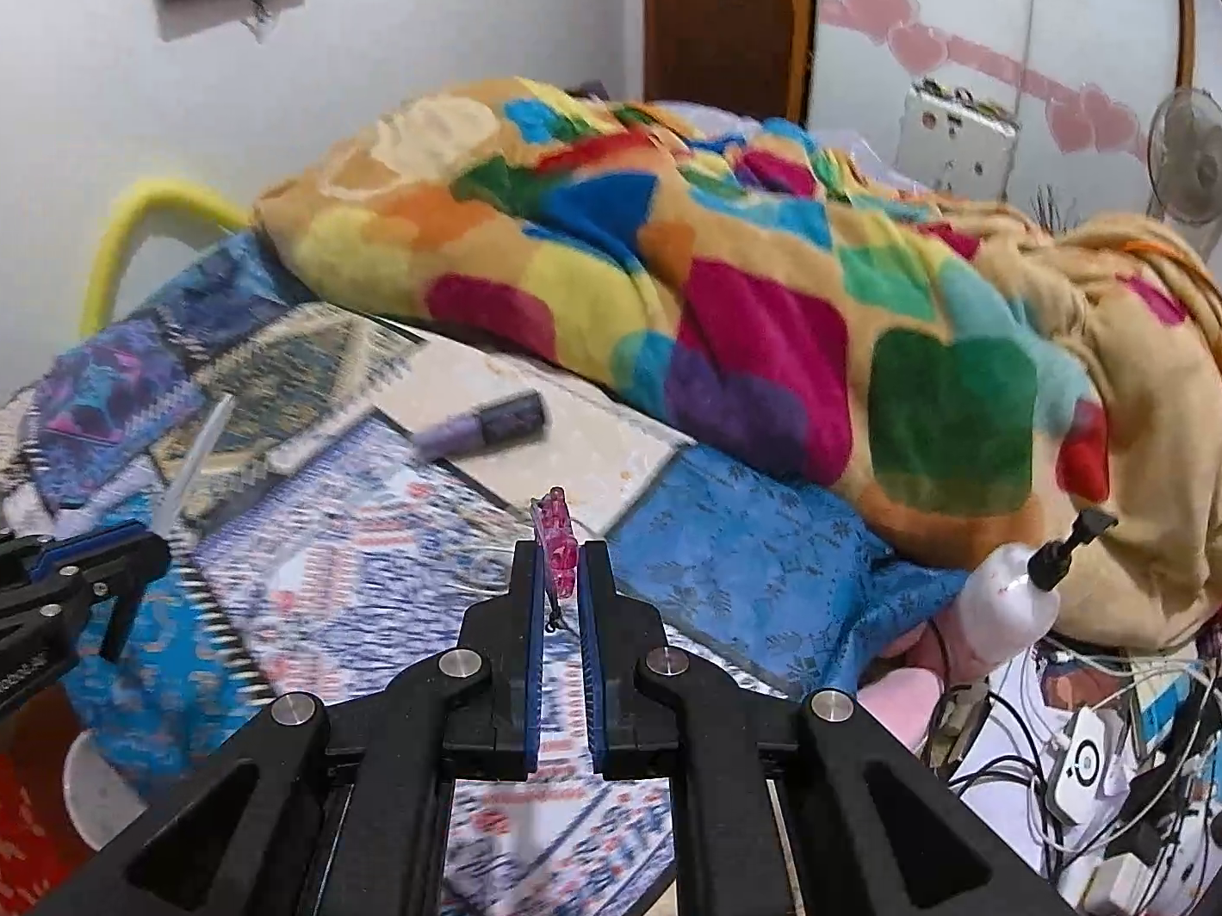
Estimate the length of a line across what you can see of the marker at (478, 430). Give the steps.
True size ≈ 8.5 cm
Edge pixels: (418, 450), (545, 409)
Size in the image = √((545 - 418)² + (450 - 409)²) = 133 px
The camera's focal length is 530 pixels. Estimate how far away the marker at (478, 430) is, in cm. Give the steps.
Depth = focal length × true size / size in the image = 530 × 8.5 / 133 = 33.9 cm
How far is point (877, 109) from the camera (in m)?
1.302
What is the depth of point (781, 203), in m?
0.451
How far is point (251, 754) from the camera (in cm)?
4.9
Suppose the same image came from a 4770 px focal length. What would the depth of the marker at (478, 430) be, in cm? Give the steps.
Depth = focal length × true size / size in the image = 4770 × 8.5 / 133 = 304.8 cm
